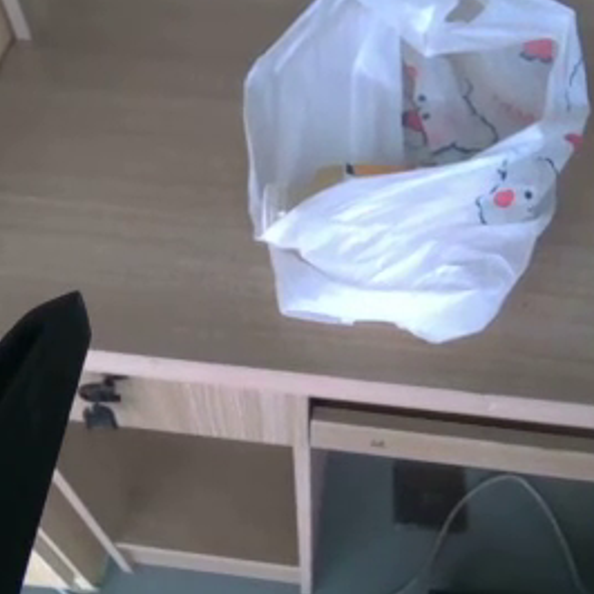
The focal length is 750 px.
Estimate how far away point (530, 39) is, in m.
0.588
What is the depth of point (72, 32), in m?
0.688
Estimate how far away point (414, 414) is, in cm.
56.5
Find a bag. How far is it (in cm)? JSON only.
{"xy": [418, 83], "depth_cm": 61.4}
